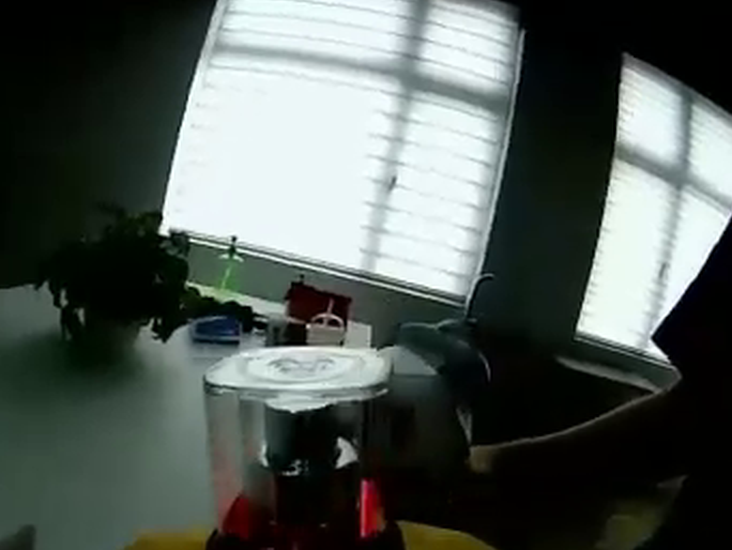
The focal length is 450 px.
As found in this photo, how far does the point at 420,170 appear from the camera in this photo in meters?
2.358

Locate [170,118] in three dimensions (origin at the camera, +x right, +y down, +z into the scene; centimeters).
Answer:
(-103.8, -88.4, 221.3)

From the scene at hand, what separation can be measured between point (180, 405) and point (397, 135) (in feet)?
6.319

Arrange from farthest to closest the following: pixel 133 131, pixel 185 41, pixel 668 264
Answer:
pixel 668 264
pixel 185 41
pixel 133 131

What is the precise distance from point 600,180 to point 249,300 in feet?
6.542

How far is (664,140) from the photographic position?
7.513 ft

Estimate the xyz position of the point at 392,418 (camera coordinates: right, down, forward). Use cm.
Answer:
(1.2, 6.1, 18.8)

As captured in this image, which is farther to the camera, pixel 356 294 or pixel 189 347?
pixel 356 294

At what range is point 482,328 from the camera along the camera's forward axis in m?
2.364

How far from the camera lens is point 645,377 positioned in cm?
239.2

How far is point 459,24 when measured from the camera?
2.275 m

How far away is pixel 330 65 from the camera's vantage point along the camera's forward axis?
2.315 m

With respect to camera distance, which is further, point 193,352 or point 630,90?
point 630,90

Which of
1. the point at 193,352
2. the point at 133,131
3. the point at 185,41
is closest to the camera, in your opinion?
the point at 193,352

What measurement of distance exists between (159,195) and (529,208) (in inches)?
79.99

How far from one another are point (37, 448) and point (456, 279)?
2.155 metres

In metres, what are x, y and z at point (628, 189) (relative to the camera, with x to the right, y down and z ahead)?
(1.562, -0.533, 2.326)

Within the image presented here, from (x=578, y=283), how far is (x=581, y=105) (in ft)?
3.301

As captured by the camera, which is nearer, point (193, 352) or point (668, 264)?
point (193, 352)

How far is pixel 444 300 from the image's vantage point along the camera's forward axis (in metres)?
2.394

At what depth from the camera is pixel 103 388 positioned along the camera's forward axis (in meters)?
0.744

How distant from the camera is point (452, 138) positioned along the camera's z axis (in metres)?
2.339

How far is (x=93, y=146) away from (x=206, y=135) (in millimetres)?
830
